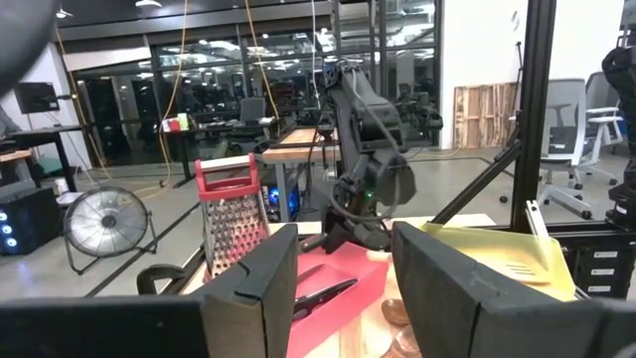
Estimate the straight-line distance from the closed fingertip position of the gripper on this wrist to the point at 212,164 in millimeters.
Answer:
548

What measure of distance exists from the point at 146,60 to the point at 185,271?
198.11 inches

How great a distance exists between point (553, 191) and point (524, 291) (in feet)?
11.564

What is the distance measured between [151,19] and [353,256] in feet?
17.283

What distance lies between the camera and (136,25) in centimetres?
458.7

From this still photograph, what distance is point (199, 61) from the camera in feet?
15.448

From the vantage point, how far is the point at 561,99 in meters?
2.532

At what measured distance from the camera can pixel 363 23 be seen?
14.915 feet

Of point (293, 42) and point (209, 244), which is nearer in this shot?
point (209, 244)

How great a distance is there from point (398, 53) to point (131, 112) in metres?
4.141

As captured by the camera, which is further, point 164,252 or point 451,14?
point 451,14

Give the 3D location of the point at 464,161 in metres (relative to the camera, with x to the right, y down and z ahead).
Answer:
(2.097, -0.295, 4.652)

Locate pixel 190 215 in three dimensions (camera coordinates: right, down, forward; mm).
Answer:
(-1463, 376, 3615)

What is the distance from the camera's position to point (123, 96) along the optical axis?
480.4 centimetres

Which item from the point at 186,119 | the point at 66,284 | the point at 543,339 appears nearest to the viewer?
the point at 543,339

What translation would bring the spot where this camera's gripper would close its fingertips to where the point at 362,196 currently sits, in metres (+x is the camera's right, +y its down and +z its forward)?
(0.062, 0.006, 0.440)

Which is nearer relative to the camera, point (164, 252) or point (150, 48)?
point (164, 252)

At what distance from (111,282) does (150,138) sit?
10.349 feet

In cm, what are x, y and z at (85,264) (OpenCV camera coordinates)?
(-194.5, 68.1, 264.1)

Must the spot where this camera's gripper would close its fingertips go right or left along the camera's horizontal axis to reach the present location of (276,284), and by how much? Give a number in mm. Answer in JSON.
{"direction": "left", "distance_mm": 19}

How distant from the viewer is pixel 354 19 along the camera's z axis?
454.3cm

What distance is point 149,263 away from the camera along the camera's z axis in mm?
2607

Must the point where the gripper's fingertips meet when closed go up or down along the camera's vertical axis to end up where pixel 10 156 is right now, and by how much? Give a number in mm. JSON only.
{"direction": "up", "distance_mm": 259}

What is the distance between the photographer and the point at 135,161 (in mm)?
5013

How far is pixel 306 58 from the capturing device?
4.679m

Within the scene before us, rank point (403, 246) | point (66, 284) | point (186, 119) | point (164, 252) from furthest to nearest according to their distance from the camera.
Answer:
1. point (186, 119)
2. point (164, 252)
3. point (66, 284)
4. point (403, 246)

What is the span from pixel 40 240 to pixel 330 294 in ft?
11.869
